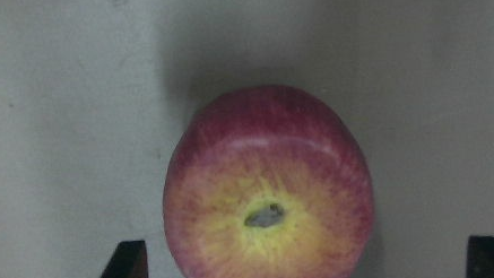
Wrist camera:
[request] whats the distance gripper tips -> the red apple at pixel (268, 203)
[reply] About 1.7 centimeters.
